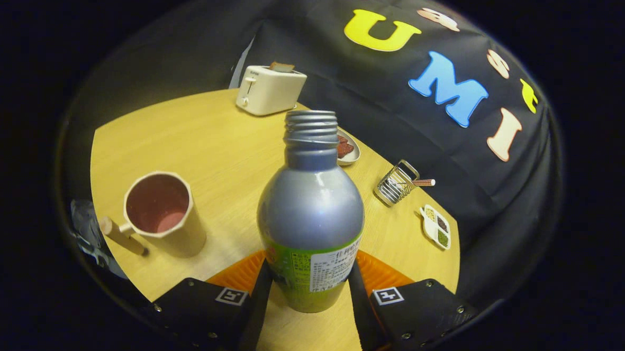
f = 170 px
The table located at (218,139) is how far from the camera?
Options: 697 mm | 394 mm
=> 394 mm
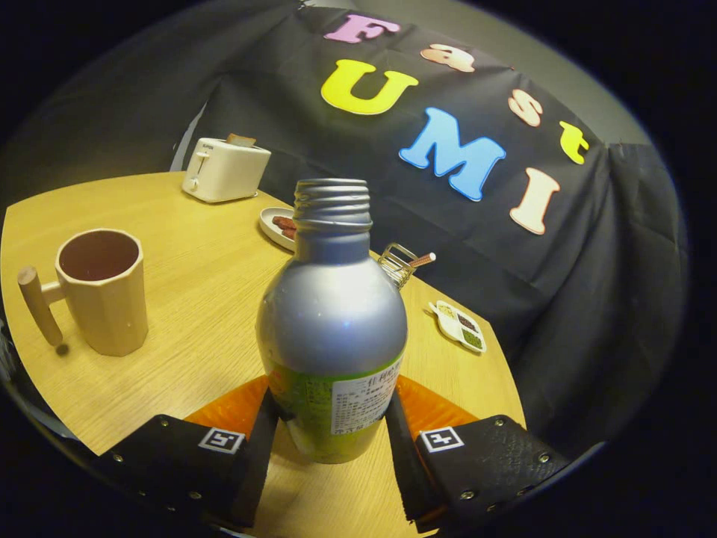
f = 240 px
The orange coaster located at (228,409) is how far from the camera?
Options: 86 mm | 57 mm
=> 86 mm
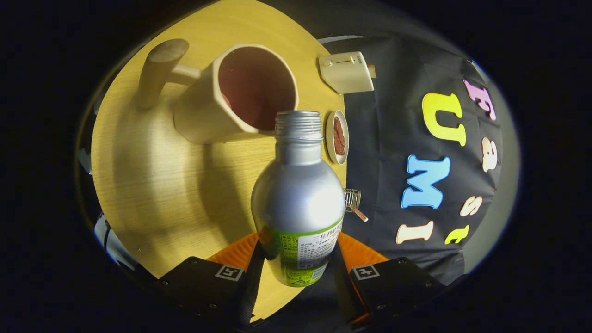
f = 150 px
Pixel (182,141) is how far from the camera?
Options: 264 mm | 96 mm | 159 mm
=> 159 mm
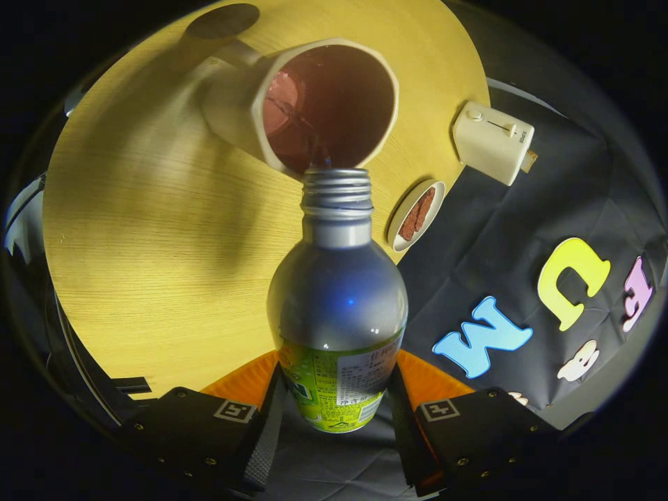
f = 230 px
The small white dish located at (416,215) is how far from the camera?
Options: 899 mm | 531 mm | 185 mm | 314 mm
=> 531 mm
